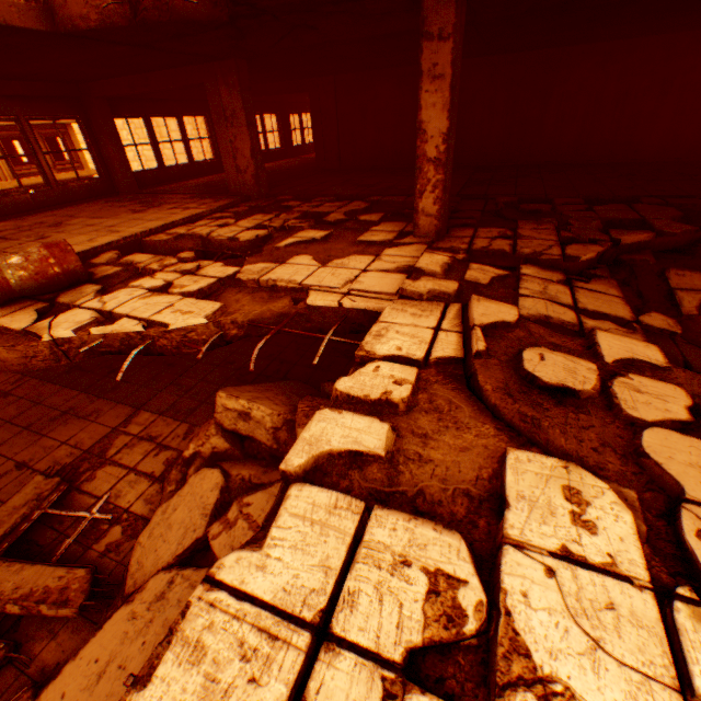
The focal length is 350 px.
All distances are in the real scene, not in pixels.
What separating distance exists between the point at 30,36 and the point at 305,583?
24.2 ft

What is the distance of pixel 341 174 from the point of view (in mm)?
11406

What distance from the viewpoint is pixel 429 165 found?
4.59 m

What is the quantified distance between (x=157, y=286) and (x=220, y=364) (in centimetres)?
398

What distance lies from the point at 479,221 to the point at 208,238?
187 inches

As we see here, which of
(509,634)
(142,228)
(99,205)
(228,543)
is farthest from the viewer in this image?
(99,205)

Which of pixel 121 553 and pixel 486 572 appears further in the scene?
pixel 121 553

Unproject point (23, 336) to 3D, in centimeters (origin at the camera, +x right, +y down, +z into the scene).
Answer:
(-328, -14, 352)

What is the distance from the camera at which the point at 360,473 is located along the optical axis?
6.20 feet

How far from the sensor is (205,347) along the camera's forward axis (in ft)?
10.9

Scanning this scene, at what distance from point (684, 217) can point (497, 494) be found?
636 cm

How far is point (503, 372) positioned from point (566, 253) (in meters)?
2.80

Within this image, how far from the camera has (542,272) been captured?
4.10 m

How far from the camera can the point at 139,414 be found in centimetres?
671

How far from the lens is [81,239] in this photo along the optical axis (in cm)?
614

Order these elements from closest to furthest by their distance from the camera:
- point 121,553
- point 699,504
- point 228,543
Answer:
point 699,504 < point 228,543 < point 121,553

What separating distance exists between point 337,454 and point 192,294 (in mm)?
2957

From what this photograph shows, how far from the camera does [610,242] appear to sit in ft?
15.2

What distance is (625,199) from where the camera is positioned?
20.8 feet

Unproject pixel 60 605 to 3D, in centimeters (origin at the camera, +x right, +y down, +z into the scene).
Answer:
(-307, 270, 371)

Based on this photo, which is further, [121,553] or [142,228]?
[142,228]

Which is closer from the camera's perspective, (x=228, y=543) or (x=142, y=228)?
(x=228, y=543)

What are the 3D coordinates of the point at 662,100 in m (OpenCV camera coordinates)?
(7.80, -6.26, 8.77)
